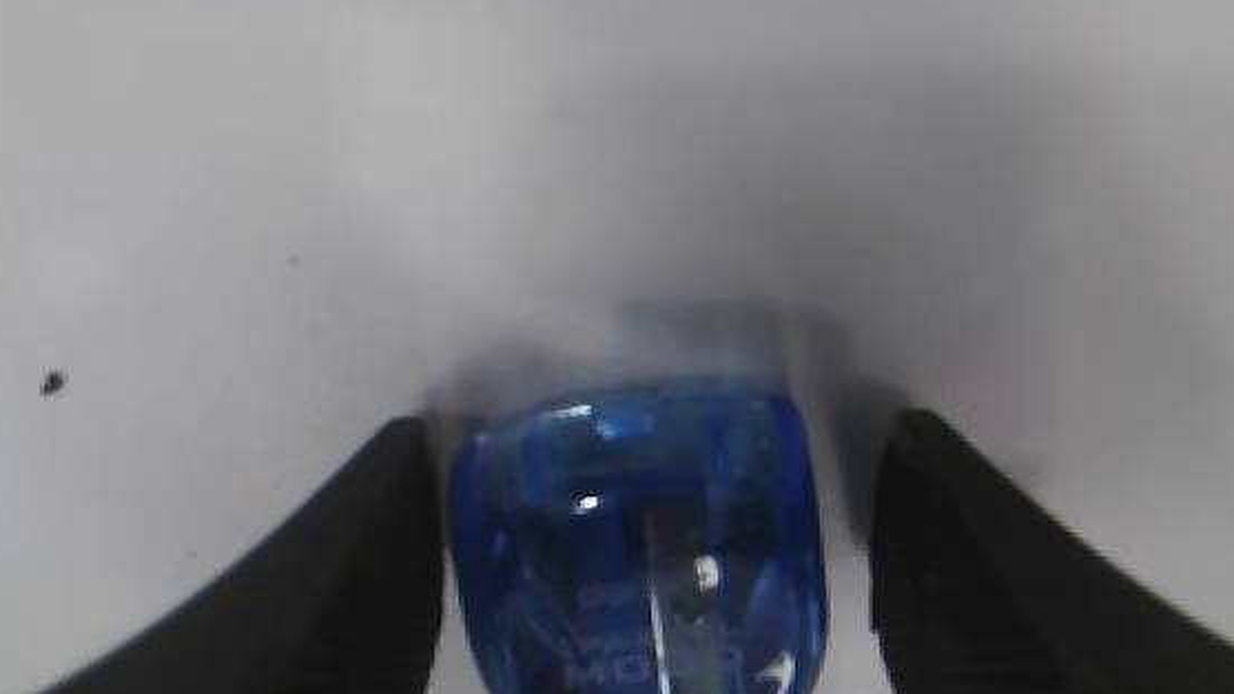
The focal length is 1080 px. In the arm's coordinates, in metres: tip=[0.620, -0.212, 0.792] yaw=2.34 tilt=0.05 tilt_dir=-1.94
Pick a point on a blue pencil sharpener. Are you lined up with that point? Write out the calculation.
Blue pencil sharpener: at (641, 579)
Spot straight below the gripper: (652, 445)
Offset right in the image ≈ -0.001 m
Offset up in the image ≈ -0.003 m
Image right, in the arm's axes = (cos(yaw), sin(yaw)) = (cos(2.34), sin(2.34)) = (-0.696, 0.718)
Image up, in the arm's axes = (-sin(yaw), cos(yaw)) = (-0.718, -0.696)
Move = offset right · image right + offset up · image up = -0.001 · (-0.696, 0.718) + (-0.003) · (-0.718, -0.696) = (0.003, 0.001) m
New position = tip + move = (0.620, -0.212) + (0.003, 0.001) = (0.623, -0.211) m
Length of the move = √(0.003² + 0.001²) = 0.003 m
Lined up (within 0.02 m)? 0.003 < 0.02, so yes
